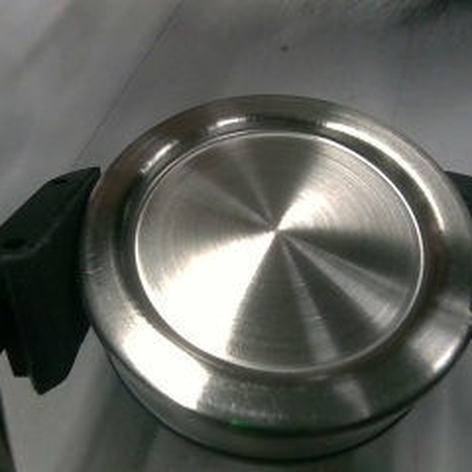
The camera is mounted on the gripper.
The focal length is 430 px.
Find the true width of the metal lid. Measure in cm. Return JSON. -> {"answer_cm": 7.1}
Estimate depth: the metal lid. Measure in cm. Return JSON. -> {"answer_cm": 8.0}
